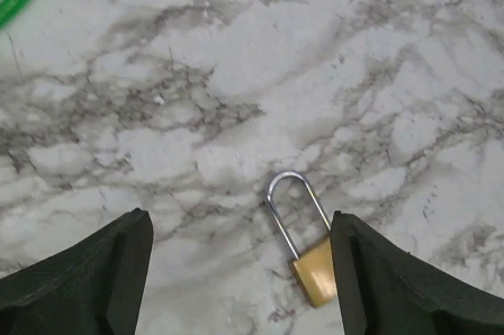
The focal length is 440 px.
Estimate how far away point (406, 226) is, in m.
0.436
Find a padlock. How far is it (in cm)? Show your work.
Position in the image: (313, 268)
Opposite edges: (282, 172), (332, 300)
Span in the image = √((332 − 282)² + (300 − 172)²) = 137 px
Real span ≈ 11.5 cm
Distance = focal length × real span ÷ span in the image = 440 × 11.5 ÷ 137 = 36.9 cm
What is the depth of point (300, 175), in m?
0.386
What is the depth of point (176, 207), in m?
0.336
